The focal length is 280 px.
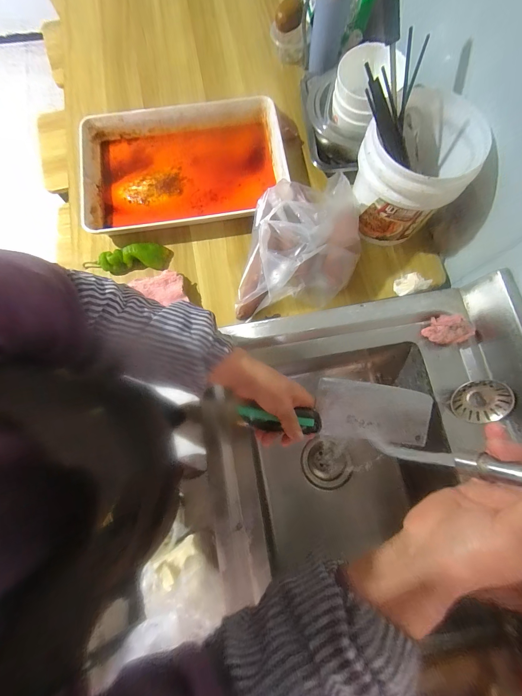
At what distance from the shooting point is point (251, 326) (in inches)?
17.44

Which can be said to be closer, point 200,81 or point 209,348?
point 209,348

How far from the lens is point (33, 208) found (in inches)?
27.75

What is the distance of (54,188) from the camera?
85.0 cm

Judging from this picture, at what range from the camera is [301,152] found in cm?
56.2

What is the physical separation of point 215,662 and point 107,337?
287 millimetres

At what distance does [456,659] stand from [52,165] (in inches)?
53.19

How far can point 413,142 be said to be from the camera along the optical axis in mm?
420

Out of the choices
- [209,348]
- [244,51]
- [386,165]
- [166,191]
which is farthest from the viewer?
[244,51]

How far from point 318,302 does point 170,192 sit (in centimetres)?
33.7

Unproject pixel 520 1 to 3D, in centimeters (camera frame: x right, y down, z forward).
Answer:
(75.3, -100.5, 82.1)

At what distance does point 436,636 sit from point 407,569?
269mm

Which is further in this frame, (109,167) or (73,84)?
(73,84)

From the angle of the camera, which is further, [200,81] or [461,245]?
[200,81]

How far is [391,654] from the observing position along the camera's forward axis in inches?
7.38

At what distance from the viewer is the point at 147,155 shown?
0.535 meters

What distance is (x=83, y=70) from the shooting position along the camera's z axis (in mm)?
647

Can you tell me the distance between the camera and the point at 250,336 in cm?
44.2

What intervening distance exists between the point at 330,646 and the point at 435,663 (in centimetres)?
25.4

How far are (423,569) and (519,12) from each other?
1465mm

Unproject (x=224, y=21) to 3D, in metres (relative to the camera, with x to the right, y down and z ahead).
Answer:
(-0.082, -0.724, 0.626)

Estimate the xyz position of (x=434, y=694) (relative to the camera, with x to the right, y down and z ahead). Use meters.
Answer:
(0.192, 0.383, 0.313)

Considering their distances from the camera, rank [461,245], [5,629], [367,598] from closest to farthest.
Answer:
[5,629] < [367,598] < [461,245]
